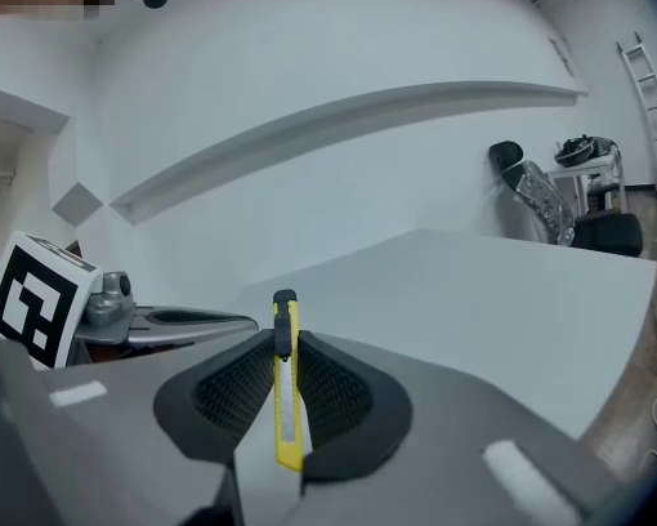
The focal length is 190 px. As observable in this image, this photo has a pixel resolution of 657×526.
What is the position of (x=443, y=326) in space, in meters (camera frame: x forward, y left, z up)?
(0.334, -0.209, -0.118)

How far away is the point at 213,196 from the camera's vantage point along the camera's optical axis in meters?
0.880

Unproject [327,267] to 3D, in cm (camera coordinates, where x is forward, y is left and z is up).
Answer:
(92.0, 0.2, -2.2)

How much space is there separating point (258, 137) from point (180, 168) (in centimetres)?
44.9

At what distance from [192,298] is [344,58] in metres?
1.593

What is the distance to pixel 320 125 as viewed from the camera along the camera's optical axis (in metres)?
0.879

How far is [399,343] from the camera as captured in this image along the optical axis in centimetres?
33.9

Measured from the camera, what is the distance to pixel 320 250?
3.374 ft

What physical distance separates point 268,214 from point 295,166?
290 millimetres

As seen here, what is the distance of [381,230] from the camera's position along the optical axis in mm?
1054

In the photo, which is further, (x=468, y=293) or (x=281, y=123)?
(x=281, y=123)

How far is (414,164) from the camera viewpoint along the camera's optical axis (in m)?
0.999

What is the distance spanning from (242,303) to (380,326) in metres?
0.576

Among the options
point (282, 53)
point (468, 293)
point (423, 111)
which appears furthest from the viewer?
point (423, 111)

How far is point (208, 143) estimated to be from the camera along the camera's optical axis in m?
0.685

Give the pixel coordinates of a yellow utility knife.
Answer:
(286, 380)

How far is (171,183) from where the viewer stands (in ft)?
2.681

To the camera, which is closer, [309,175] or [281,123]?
[281,123]
